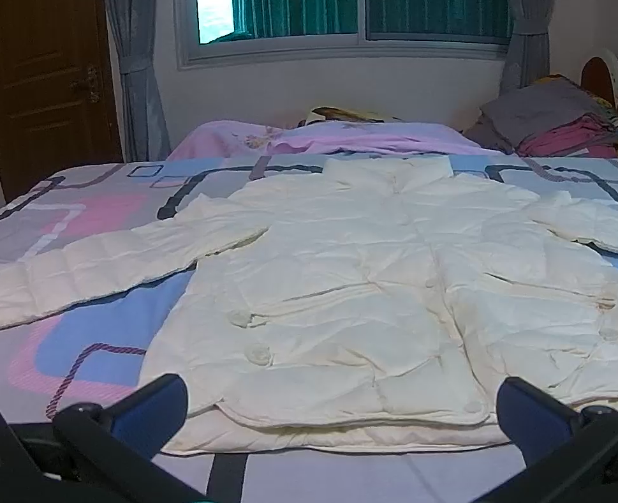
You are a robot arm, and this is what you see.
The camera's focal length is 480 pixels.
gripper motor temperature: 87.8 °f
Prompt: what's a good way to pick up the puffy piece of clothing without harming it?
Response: pinch a thick fold of the fabric gently and lift slowly so it doesn't snag or tear.

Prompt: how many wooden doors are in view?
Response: there's one wooden door, over on the left.

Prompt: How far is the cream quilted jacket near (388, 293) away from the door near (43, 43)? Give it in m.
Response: Estimated: 2.24 meters.

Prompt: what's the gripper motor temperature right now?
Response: the gripper motor is at 87.8 °f.

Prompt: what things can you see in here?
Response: jacket, bed, bedding, window, curtains, door, gripper jaws

